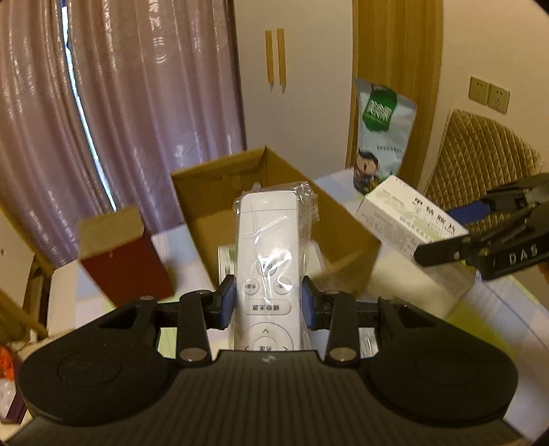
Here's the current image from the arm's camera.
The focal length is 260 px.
which farther the open cardboard box seen at <347, 233> or the white remote seen at <268, 260> = open cardboard box
which farther the point at <369, 115> or the point at <458, 326> = point at <369, 115>
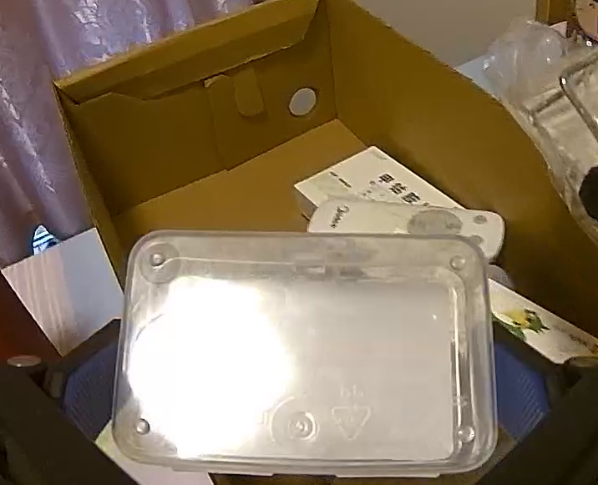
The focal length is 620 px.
which farther the lidded plastic tub seen at <310, 356> or the cardboard box seen at <406, 80> = cardboard box
which farther the point at <478, 414> or the white carton seen at <364, 180> = white carton seen at <364, 180>
